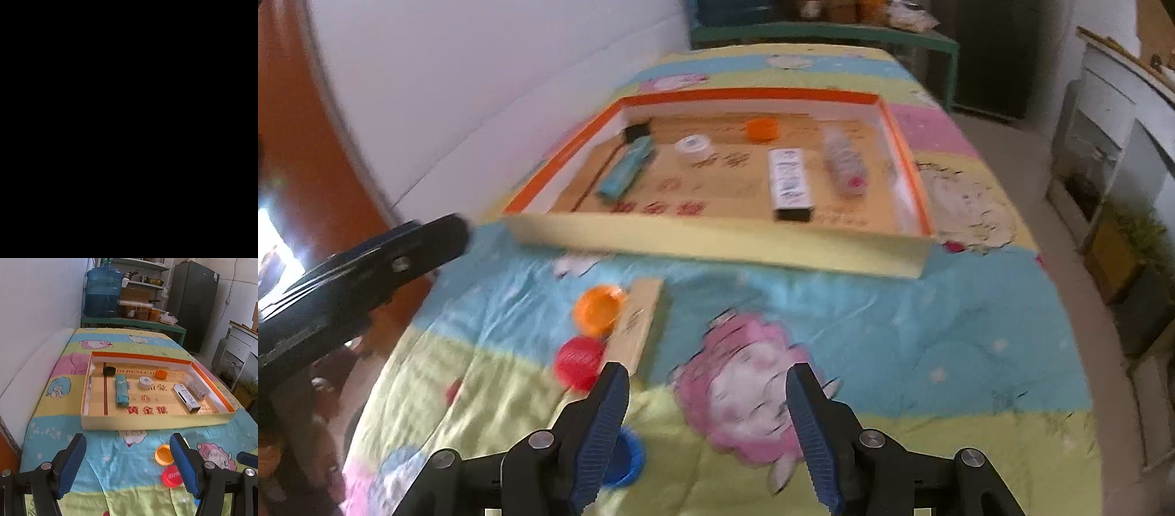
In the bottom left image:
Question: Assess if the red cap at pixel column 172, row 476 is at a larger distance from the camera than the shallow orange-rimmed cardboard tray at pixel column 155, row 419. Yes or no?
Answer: No

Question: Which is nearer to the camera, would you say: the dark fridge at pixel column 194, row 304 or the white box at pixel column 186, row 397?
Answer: white box

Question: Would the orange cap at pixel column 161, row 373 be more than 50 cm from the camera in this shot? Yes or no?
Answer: No

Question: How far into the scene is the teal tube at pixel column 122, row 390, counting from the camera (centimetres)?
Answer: 28

